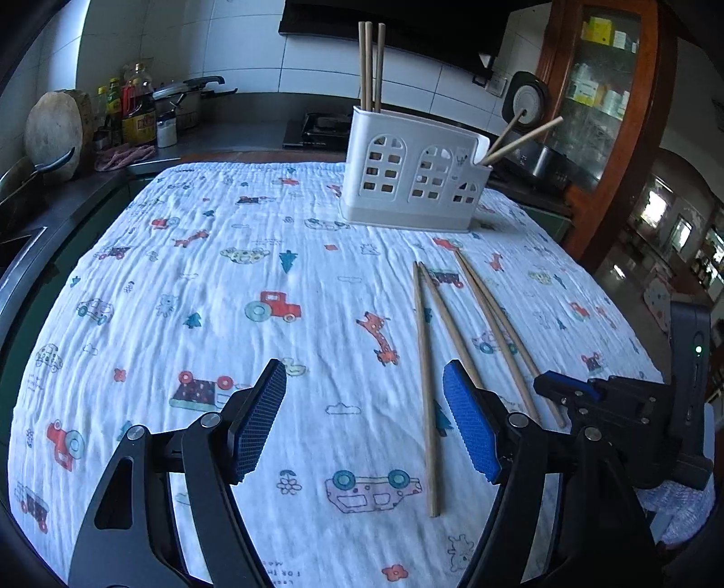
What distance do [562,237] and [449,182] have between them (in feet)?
3.15

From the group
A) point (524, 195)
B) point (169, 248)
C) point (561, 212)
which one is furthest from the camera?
point (561, 212)

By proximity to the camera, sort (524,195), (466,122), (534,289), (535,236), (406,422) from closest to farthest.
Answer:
(406,422), (534,289), (535,236), (524,195), (466,122)

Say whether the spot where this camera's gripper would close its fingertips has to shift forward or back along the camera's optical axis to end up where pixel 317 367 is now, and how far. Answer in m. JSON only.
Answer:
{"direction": "forward", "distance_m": 0.057}

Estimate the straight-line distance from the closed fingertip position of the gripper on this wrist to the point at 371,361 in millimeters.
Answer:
71

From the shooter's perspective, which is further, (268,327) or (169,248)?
(169,248)

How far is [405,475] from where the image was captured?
0.14 m

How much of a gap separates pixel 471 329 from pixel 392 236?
0.514 ft

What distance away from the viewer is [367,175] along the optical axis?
306 mm

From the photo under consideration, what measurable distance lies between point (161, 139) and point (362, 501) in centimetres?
92.1

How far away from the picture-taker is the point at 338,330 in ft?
0.70

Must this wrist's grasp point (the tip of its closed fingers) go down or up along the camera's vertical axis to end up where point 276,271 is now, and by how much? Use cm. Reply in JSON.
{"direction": "up", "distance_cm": 5.5}

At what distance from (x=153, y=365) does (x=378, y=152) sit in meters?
0.30

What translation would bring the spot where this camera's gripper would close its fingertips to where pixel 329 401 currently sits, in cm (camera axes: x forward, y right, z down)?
(4.0, -2.3, 3.6)

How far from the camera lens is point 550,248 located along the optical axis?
445 millimetres

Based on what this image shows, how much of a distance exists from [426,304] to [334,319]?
8.8cm

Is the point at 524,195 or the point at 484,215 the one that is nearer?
the point at 484,215

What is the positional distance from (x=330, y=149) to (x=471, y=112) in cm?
85.2

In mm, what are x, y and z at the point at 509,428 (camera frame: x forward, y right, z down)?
(70, 44, 42)

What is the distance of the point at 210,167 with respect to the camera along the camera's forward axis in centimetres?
43.5

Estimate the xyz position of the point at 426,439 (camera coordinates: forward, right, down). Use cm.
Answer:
(15.8, 3.9, 9.4)

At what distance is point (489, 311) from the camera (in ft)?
0.84

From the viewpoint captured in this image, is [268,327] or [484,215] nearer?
[268,327]

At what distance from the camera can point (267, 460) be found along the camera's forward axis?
132 mm

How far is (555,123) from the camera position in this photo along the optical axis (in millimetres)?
224

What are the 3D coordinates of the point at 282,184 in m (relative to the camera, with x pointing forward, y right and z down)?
(0.408, -0.132, -0.172)

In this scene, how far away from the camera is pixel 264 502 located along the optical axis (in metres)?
0.11
